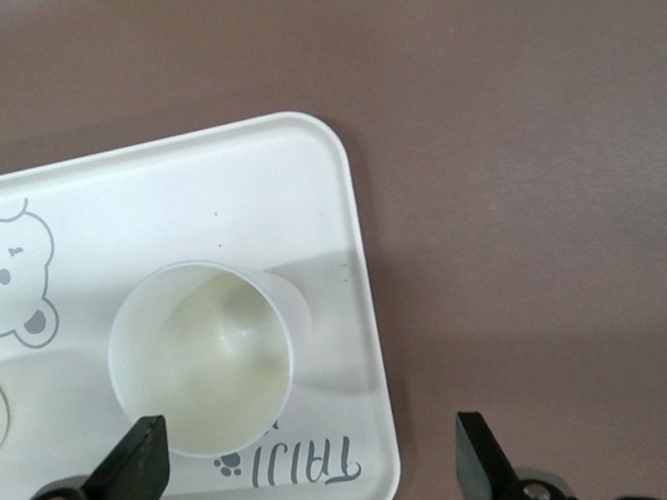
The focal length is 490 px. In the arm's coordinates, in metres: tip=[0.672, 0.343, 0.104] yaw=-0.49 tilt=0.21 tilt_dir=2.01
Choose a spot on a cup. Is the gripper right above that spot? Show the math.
Cup: at (207, 333)
Where the gripper would land: (354, 355)
Error right in the image ≈ -0.084 m
Error up in the image ≈ 0.011 m
Image right, in the arm's axes = (cos(yaw), sin(yaw)) = (cos(-0.49), sin(-0.49)) = (0.882, -0.471)
Image up, in the arm's axes = (-sin(yaw), cos(yaw)) = (0.471, 0.882)
Move = error right * image right + error up * image up = -0.084 * (0.882, -0.471) + 0.011 * (0.471, 0.882) = (-0.069, 0.049) m
New position = tip + move = (0.672, 0.343) + (-0.069, 0.049) = (0.603, 0.392) m
Distance to move = sqrt((-0.069)^2 + 0.049^2) = 0.085 m
Lined up (within 0.02 m)? 0.085 >= 0.02, so no
